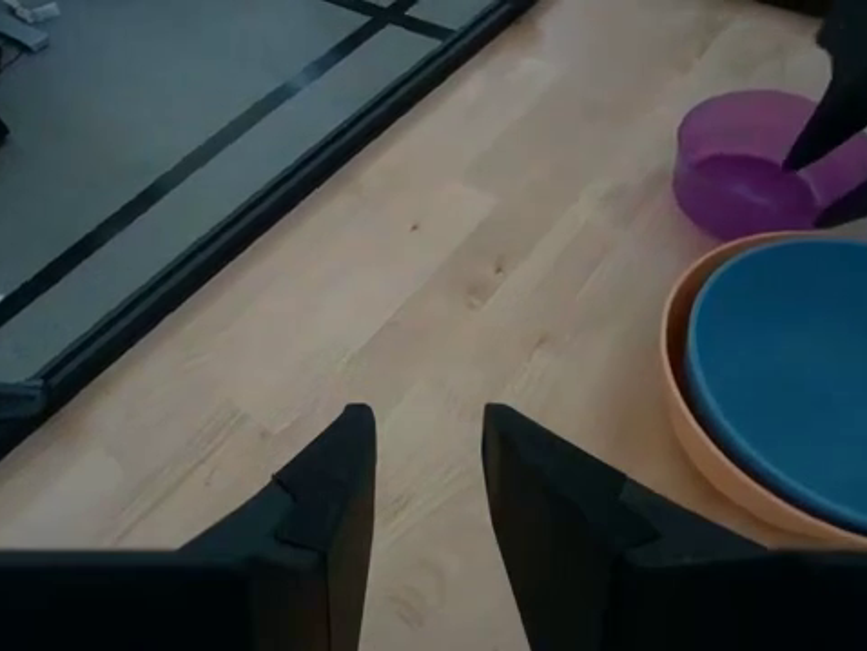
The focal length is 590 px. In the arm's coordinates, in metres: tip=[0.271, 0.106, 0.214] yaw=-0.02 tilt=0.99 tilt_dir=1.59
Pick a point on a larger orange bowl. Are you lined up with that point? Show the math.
Larger orange bowl: pixel (679, 388)
Where the gripper would land if it went straight down: (431, 641)
Error right in the image ≈ 0.127 m
Error up in the image ≈ 0.101 m
Image right, in the arm's axes = (cos(yaw), sin(yaw)) = (cos(-0.02), sin(-0.02)) = (1.000, -0.020)
Image up, in the arm's axes = (-sin(yaw), cos(yaw)) = (0.020, 1.000)
Move = error right · image right + error up · image up = 0.127 · (1.000, -0.020) + 0.101 · (0.020, 1.000) = (0.129, 0.098) m
New position = tip + move = (0.271, 0.106) + (0.129, 0.098) = (0.400, 0.204) m
Length of the move = √(0.129² + 0.098²) = 0.162 m
Lined up (within 0.02 m)? 0.162 ≥ 0.02, so no
